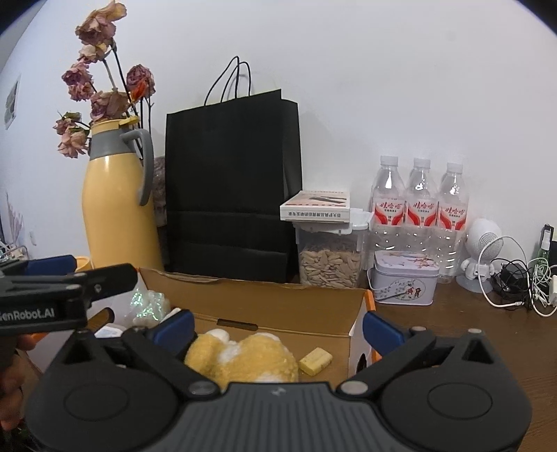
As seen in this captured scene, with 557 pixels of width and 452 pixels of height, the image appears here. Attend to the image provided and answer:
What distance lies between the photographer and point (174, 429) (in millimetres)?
40

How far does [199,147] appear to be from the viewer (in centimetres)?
43.2

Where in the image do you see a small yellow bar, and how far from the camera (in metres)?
(315, 360), 0.259 metres

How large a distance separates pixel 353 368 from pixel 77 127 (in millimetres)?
672

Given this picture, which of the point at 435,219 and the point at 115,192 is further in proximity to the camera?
the point at 435,219

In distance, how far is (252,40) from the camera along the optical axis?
422mm

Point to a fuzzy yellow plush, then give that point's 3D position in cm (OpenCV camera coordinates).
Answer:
[244,355], at (-2.5, 7.4, 17.3)

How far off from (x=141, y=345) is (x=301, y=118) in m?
0.493

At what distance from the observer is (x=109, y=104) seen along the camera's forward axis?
35.2cm

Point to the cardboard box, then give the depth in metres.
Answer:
[279, 306], 0.315 metres

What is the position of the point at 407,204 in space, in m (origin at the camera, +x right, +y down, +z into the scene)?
(0.227, -0.082, 0.411)

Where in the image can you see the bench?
[453,334]

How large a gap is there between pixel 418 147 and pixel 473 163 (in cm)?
12.3

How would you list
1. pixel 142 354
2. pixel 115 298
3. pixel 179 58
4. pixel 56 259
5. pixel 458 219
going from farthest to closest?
1. pixel 179 58
2. pixel 458 219
3. pixel 115 298
4. pixel 56 259
5. pixel 142 354

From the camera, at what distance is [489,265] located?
38.3cm

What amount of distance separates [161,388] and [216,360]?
5.54 inches

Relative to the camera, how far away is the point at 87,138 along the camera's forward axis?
1.379 ft

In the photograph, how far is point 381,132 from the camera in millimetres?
424

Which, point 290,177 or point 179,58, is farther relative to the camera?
point 179,58

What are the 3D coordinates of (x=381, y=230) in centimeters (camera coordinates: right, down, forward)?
(18.2, -3.6, 43.2)

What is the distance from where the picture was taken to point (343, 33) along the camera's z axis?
0.367m
